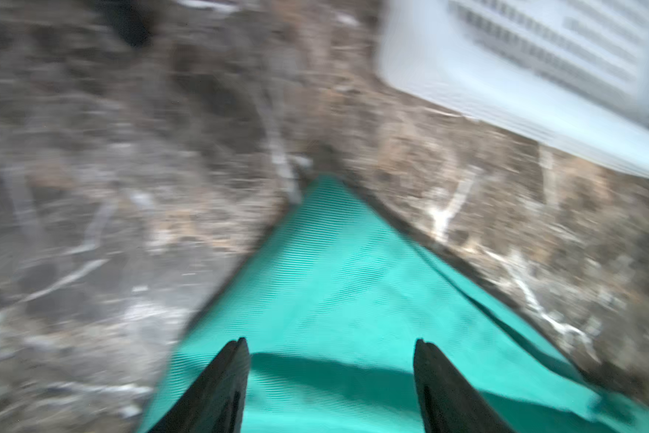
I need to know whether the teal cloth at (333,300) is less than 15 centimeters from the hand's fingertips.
yes
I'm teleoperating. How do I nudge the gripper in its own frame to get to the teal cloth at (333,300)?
left: 0.3 centimeters, down: 4.1 centimeters, forward: 6.7 centimeters
